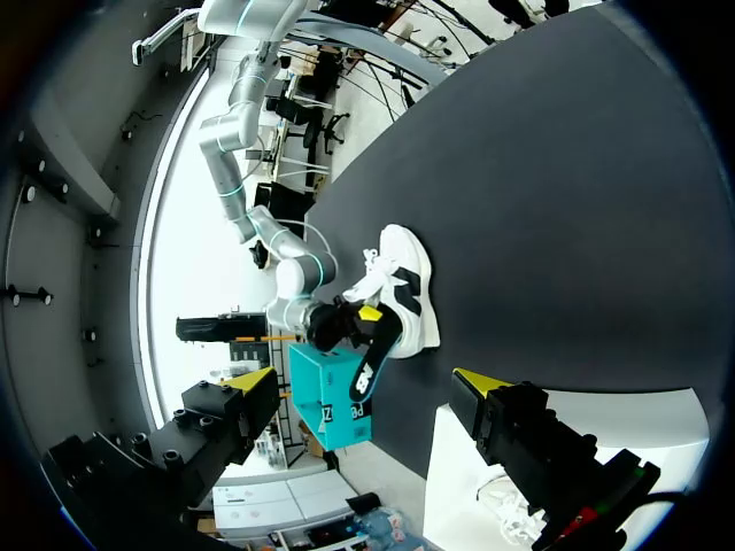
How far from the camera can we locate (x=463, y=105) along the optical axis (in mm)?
390

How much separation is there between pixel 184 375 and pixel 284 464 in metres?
1.91

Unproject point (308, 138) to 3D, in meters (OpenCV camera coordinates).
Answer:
(-0.767, -1.940, 2.809)

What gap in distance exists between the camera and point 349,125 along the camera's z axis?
266.3 centimetres

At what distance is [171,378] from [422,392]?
3.65m

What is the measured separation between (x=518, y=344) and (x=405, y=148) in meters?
0.53

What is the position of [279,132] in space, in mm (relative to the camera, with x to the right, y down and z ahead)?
(-1345, -2349, 3129)

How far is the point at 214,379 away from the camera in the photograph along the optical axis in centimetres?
274.6

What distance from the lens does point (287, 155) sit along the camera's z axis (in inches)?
142.50

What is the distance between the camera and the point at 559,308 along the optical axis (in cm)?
26.1

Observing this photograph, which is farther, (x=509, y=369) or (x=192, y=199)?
(x=192, y=199)

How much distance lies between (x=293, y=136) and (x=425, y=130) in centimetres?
326.9

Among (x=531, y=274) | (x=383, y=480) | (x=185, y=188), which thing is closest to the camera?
(x=531, y=274)

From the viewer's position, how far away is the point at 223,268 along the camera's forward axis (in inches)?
118.16

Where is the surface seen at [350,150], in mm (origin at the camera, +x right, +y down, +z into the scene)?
(-169, -1559, 2594)

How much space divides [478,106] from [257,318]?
291.1 cm

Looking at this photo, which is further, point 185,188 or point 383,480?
point 185,188

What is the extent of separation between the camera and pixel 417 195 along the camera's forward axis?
21.06 inches

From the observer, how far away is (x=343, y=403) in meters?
0.64

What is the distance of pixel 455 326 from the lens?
43.6 centimetres

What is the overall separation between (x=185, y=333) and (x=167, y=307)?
1.16m

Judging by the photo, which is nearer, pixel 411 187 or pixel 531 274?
pixel 531 274

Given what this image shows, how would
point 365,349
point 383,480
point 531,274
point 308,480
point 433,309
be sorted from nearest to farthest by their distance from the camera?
point 531,274 < point 433,309 < point 365,349 < point 383,480 < point 308,480
